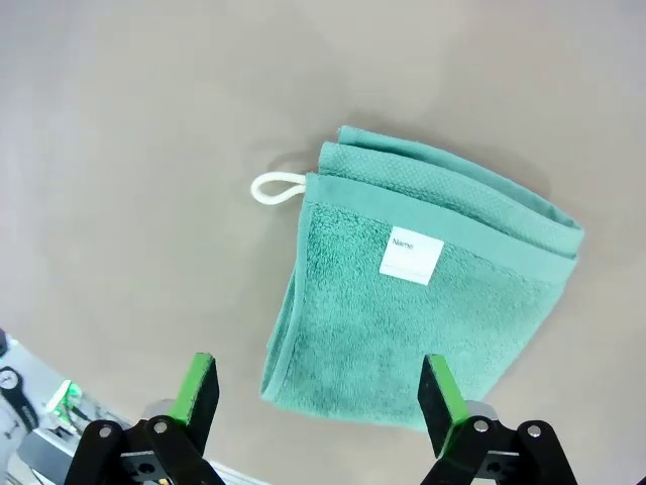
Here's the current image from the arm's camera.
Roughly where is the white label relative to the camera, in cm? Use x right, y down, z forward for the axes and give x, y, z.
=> 4.8, 0.3, 19.9
